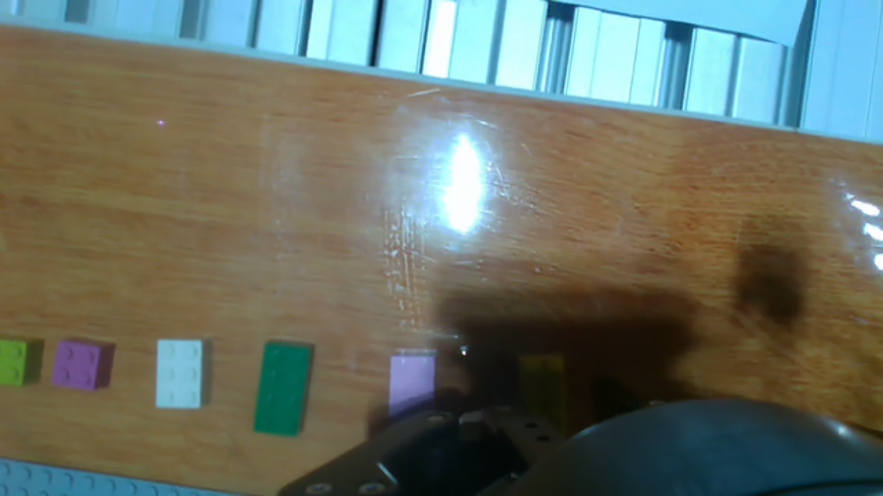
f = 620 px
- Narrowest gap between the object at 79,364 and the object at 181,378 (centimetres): 2 cm
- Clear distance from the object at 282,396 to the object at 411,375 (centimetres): 3 cm
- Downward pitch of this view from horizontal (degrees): 88°
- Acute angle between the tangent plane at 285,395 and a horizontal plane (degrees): 1°
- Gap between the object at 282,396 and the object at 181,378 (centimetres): 2 cm
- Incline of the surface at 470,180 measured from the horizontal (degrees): 0°
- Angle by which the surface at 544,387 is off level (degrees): 1°
